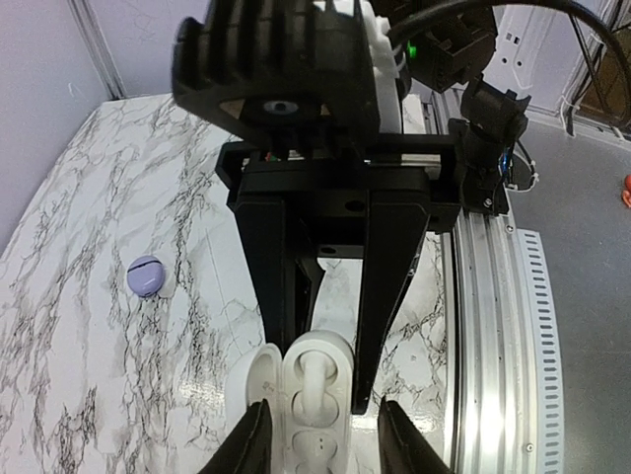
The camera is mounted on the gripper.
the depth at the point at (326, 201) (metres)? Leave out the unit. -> 0.121
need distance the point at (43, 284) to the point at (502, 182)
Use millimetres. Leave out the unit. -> 690
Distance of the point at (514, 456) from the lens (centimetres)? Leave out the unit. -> 25.3
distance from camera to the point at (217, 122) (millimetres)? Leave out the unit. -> 63
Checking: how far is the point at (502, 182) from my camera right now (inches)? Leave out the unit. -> 17.0
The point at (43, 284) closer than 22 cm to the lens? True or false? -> false
